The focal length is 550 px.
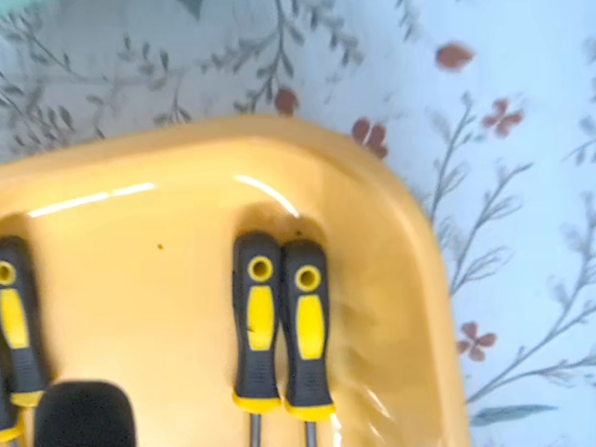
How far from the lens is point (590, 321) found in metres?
0.250

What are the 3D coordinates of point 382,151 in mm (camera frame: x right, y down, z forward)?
(27, -25, 224)

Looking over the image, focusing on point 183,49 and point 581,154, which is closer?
point 183,49

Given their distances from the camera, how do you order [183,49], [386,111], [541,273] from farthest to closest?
[541,273]
[386,111]
[183,49]

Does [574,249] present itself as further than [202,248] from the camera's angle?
Yes

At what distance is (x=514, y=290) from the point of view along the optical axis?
0.242 m

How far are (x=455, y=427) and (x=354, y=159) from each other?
0.070 metres

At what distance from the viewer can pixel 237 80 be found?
208mm

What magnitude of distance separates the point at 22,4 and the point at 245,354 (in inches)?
5.77

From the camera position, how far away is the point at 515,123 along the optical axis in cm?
23.4

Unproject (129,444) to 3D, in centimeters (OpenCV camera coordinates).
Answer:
(-2.3, 3.0, 7.5)

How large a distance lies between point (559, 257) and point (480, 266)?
2.6 centimetres

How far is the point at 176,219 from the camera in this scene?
205 mm

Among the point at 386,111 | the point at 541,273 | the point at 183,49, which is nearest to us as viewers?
the point at 183,49

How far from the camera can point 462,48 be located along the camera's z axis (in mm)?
226

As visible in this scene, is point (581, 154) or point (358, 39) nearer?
point (358, 39)

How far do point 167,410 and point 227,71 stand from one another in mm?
124

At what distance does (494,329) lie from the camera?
24.3 cm

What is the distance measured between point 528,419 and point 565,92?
112mm

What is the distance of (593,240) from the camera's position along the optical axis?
246mm

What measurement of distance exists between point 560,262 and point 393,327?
0.291ft

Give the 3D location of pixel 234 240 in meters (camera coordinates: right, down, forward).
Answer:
(-0.024, 0.006, 0.211)

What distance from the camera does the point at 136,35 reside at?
7.76 inches
